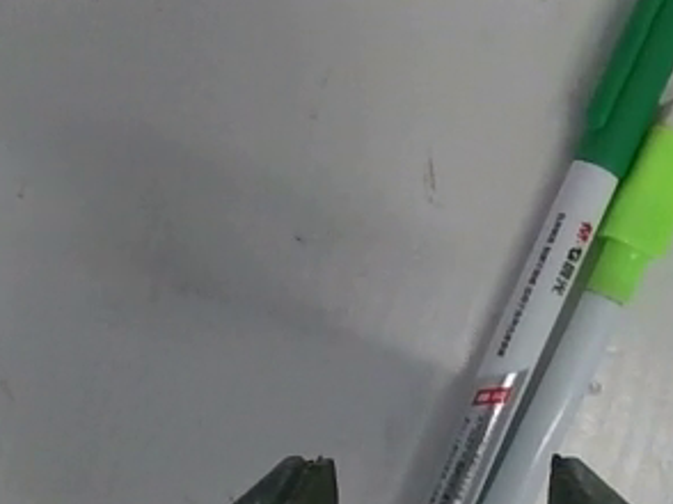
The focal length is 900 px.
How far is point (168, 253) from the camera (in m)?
0.172
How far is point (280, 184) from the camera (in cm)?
17.4
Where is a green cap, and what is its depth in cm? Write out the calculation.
Position in the image: (669, 5)
Endpoints: (609, 59), (665, 85)
Size in the image = √((665 - 609)² + (85 - 59)²) = 62 px
Physical size ≈ 1.2 cm
Distance from the camera = focal length · physical size / size in the image = 900 · 1.2 / 62 = 17.4 cm
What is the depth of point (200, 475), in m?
0.177
